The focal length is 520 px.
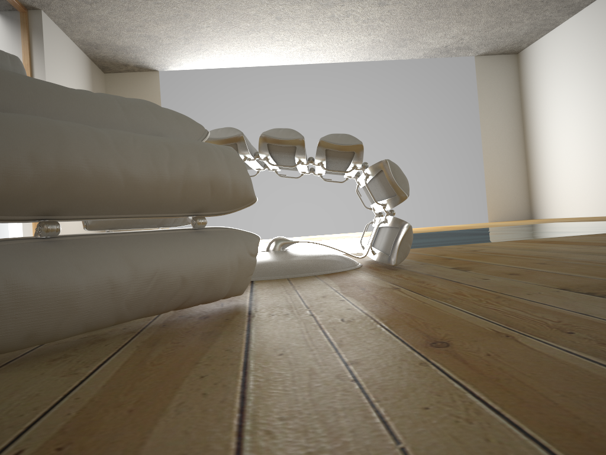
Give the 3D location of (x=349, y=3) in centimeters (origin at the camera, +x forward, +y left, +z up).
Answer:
(553, -49, 220)

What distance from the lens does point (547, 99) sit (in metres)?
7.07

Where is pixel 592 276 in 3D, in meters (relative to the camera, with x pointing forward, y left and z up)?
(0.99, -0.55, -0.12)

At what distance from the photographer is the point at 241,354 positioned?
0.58 metres

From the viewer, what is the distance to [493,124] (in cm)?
769

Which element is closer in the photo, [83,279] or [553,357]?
[553,357]

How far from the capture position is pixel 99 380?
0.51 metres

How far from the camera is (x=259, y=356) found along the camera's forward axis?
562 millimetres

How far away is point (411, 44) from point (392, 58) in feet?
1.96

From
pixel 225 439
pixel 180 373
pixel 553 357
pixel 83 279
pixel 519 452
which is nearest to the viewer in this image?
pixel 519 452

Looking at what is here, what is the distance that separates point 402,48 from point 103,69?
4.05 meters

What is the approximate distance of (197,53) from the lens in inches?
264

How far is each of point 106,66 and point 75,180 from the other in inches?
274

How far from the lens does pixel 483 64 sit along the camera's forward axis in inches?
304

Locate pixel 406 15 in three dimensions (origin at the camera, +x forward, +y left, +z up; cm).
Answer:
(597, -118, 223)

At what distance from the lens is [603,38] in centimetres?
588

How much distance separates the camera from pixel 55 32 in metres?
5.49

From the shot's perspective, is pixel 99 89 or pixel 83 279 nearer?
pixel 83 279

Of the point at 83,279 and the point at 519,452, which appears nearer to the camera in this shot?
the point at 519,452

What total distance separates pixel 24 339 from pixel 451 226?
258 inches

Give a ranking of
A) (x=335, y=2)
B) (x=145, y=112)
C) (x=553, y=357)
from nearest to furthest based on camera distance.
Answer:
(x=553, y=357) < (x=145, y=112) < (x=335, y=2)

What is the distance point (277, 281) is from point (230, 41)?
18.3 feet

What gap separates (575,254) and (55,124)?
1.39 metres
